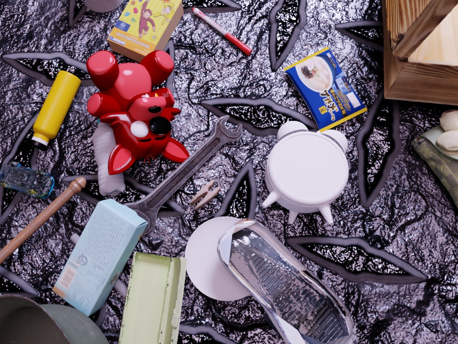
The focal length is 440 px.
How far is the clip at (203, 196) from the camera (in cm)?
73.9
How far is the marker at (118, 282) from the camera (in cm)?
73.2
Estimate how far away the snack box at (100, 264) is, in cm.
69.2
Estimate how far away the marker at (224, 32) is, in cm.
81.1
